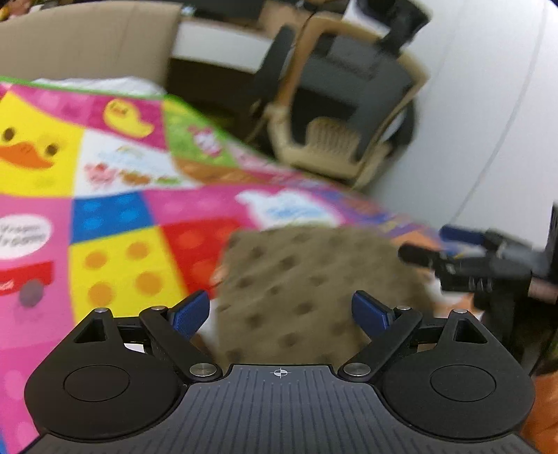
[request] how much behind pixel (347, 46) is pixel (317, 121)
Give it in cm. Leave out the unit.
[reply] 20.0
[request] Where along the depth axis is pixel (425, 128), counting from the camera? Give it in cm. Leave out the unit.
[reply] 80.8
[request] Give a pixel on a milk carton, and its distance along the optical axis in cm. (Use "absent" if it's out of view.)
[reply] absent
[request] What's the straight distance from the colourful mat near (114, 217) over to pixel (197, 139)? Give it in cm. Leave out the unit. (Use "absent" if it's out of view.)
[reply] 40.4
